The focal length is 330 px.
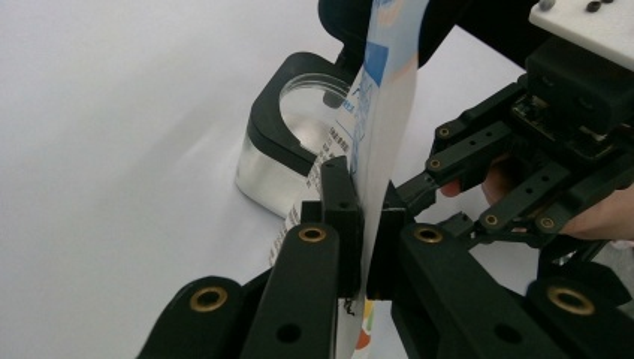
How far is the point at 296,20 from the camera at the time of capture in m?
0.332

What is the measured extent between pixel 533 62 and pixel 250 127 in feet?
0.444

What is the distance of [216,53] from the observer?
0.279 metres

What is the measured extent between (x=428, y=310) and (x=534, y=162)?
0.145m

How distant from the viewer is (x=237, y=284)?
0.205 ft

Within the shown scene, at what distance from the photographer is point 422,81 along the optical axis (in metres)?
0.356

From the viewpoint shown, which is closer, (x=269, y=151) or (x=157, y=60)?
(x=269, y=151)

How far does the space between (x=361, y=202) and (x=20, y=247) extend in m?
0.197

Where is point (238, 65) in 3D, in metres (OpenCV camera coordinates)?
(-0.068, -0.100, 0.282)

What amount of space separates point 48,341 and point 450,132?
0.237 metres

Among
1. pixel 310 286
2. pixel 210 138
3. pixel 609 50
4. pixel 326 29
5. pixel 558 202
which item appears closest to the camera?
pixel 310 286

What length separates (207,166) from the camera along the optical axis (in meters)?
0.231

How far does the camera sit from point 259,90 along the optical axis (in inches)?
10.89

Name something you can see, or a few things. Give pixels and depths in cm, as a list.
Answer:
- jar [284, 141]: 16.4 cm

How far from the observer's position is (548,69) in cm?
14.0

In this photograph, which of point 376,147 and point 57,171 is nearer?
point 376,147

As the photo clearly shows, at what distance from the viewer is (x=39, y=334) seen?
0.534 ft

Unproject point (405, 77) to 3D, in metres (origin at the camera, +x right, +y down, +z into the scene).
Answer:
(0.020, -0.023, 0.071)
